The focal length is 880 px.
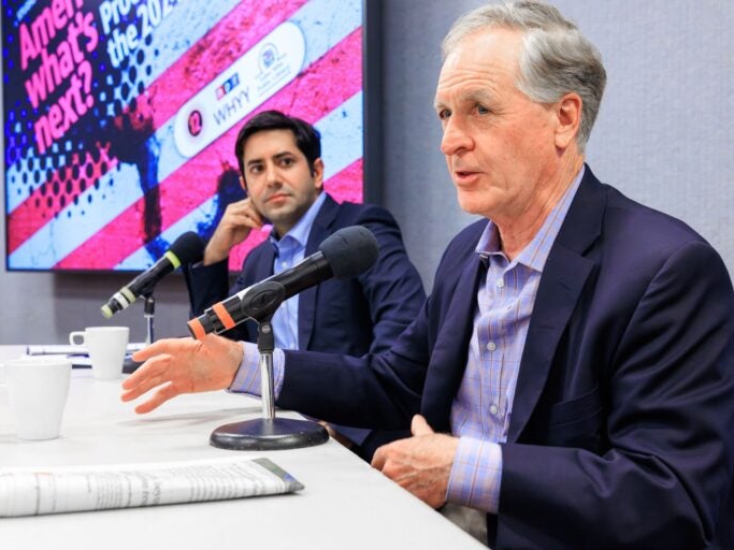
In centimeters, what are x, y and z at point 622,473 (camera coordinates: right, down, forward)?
(30, 23, 104)

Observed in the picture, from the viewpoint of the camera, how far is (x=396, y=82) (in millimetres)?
3230

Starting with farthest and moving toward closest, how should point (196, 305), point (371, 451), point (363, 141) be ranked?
point (363, 141)
point (196, 305)
point (371, 451)

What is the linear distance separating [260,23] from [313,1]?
25 cm

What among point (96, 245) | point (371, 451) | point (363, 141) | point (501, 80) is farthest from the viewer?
point (96, 245)

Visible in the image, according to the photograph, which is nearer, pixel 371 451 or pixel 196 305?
pixel 371 451

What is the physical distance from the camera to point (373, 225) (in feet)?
7.82

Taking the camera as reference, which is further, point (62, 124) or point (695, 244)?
point (62, 124)

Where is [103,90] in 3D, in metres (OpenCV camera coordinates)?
(-1.12, -0.79, 3.74)

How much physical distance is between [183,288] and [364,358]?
2.14m

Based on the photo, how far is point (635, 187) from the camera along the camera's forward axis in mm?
2176

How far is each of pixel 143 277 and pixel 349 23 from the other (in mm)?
1447

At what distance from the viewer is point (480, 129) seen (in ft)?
4.55

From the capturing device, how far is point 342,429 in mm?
2044

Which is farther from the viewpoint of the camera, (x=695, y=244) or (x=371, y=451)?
(x=371, y=451)

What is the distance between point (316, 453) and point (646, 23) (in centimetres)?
147

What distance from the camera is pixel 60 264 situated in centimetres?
391

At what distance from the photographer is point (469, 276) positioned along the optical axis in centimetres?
150

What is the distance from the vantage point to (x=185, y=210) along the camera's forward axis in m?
3.48

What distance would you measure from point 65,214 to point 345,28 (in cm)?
161

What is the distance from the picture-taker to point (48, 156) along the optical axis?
393 centimetres

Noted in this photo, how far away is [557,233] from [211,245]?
5.10 ft

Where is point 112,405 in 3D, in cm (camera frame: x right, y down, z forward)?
(-45, 23, 155)
